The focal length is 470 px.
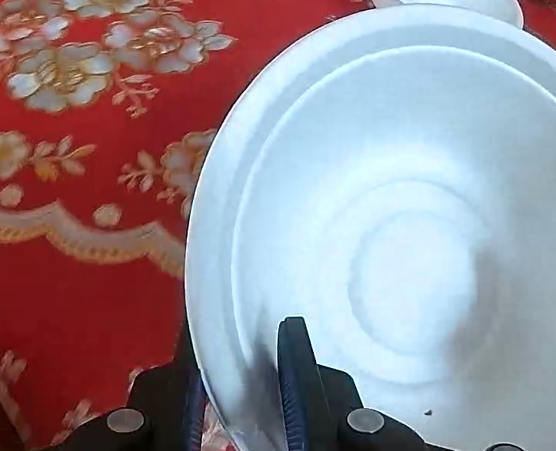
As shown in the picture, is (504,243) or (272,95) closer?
(272,95)

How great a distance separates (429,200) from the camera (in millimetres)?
165

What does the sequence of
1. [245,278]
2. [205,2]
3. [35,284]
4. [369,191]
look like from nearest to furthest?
[245,278] < [369,191] < [35,284] < [205,2]

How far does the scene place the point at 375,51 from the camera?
0.447ft

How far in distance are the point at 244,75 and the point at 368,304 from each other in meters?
0.167

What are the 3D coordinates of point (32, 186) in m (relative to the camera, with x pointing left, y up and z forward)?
(0.120, 0.019, 0.210)

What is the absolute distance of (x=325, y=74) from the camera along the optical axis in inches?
5.25

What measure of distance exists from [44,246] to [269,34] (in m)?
0.188

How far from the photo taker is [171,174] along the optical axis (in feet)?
0.754

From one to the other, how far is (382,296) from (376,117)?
59mm

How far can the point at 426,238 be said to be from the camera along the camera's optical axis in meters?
0.163

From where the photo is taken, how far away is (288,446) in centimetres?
9.5

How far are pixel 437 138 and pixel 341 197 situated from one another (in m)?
0.041

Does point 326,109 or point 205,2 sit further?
point 205,2

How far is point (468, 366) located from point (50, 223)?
189 millimetres

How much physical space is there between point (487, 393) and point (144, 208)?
168mm

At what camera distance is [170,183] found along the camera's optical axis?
227mm

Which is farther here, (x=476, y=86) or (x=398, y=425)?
(x=476, y=86)

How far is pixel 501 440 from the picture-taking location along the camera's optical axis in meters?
0.130

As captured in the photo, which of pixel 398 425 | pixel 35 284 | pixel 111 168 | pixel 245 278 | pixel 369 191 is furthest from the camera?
pixel 111 168

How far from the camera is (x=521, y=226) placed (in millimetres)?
160

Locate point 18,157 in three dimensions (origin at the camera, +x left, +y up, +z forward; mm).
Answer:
(132, 35, 215)

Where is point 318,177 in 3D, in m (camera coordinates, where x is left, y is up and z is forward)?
(-0.013, 0.015, 0.148)
